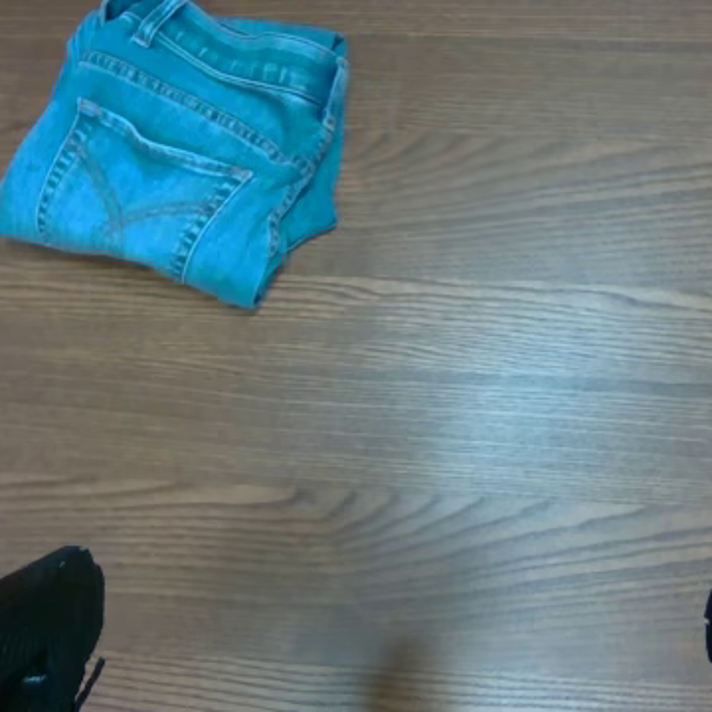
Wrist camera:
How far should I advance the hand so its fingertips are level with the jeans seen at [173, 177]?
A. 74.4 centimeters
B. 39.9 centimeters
B
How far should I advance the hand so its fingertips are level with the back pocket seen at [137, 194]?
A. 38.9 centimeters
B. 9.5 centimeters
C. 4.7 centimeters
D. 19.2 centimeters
A
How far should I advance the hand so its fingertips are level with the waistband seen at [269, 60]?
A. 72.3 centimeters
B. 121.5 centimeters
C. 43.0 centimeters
C
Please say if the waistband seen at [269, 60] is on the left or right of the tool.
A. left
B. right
A
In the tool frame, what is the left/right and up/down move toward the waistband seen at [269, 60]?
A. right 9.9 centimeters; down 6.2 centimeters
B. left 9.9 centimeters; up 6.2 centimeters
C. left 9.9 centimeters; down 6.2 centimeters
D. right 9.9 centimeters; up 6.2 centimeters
B
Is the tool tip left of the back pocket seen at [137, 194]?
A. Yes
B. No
B
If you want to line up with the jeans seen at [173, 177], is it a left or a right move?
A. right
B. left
B
